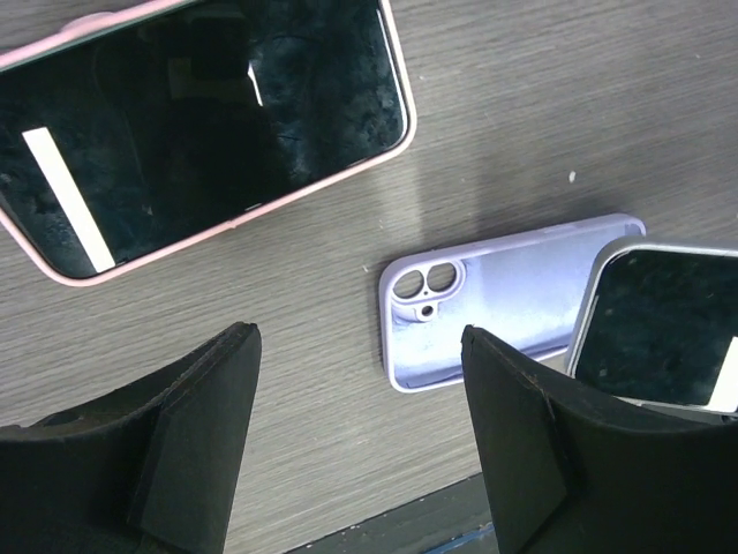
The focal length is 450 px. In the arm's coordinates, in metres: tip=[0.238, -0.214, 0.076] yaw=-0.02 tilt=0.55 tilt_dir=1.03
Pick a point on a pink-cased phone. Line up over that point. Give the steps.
Pink-cased phone: at (209, 127)
Where the gripper would land: (319, 267)
Offset right in the image ≈ -0.039 m
Offset up in the image ≈ 0.061 m
Image right, in the arm's axes = (cos(yaw), sin(yaw)) = (cos(-0.02), sin(-0.02)) = (1.000, -0.020)
Image up, in the arm's axes = (-sin(yaw), cos(yaw)) = (0.020, 1.000)
Move = offset right × image right + offset up × image up = -0.039 × (1.000, -0.020) + 0.061 × (0.020, 1.000) = (-0.038, 0.062) m
Goal = tip + move = (0.238, -0.214) + (-0.038, 0.062) = (0.200, -0.152) m
Distance to move = √((-0.038)² + 0.062²) = 0.073 m
Lined up to begin with (within 0.02 m)? 0.073 ≥ 0.02, so no
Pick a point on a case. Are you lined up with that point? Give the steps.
Case: at (507, 302)
Where the gripper would land: (319, 267)
Offset right in the image ≈ 0.102 m
Offset up in the image ≈ -0.032 m
Image right, in the arm's axes = (cos(yaw), sin(yaw)) = (cos(-0.02), sin(-0.02)) = (1.000, -0.020)
Image up, in the arm's axes = (-sin(yaw), cos(yaw)) = (0.020, 1.000)
Move = offset right × image right + offset up × image up = 0.102 × (1.000, -0.020) + (-0.032) × (0.020, 1.000) = (0.101, -0.034) m
Goal = tip + move = (0.238, -0.214) + (0.101, -0.034) = (0.339, -0.248) m
Distance to move = √(0.101² + (-0.034)²) = 0.107 m
Lined up (within 0.02 m)? 0.107 ≥ 0.02, so no
